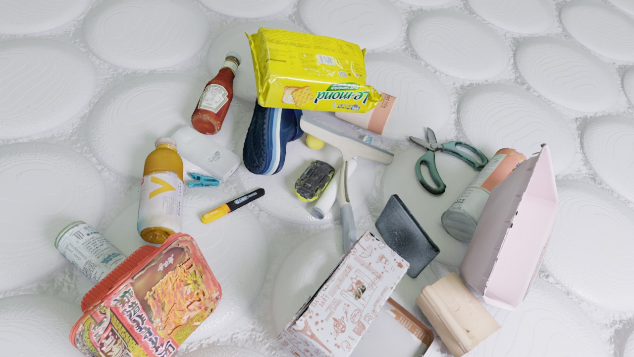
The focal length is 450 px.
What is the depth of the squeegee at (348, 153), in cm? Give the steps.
Edges: (389, 152), (344, 251)
Real span across the line of sight ~ 19.1 cm
Span in pixels = sqrt((389 - 344)**2 + (251 - 152)**2) = 109 px
Depth = focal length * real span / span in pixels = 450 * 19.1 / 109 = 78.9 cm
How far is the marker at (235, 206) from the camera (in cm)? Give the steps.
Edges: (201, 221), (264, 189)
Real span across the line of sight ~ 12.2 cm
Span in pixels = sqrt((264 - 201)**2 + (221 - 189)**2) = 71 px
Depth = focal length * real span / span in pixels = 450 * 12.2 / 71 = 77.3 cm
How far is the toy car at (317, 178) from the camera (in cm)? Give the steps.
Edges: (326, 162), (300, 199)
Real span across the line of sight ~ 8.3 cm
Span in pixels = sqrt((326 - 300)**2 + (199 - 162)**2) = 45 px
Depth = focal length * real span / span in pixels = 450 * 8.3 / 45 = 83.0 cm
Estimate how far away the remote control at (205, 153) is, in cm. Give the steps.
Edges: (173, 133), (235, 171)
Real span across the line of sight ~ 13.4 cm
Span in pixels = sqrt((235 - 173)**2 + (171 - 133)**2) = 73 px
Depth = focal length * real span / span in pixels = 450 * 13.4 / 73 = 82.6 cm
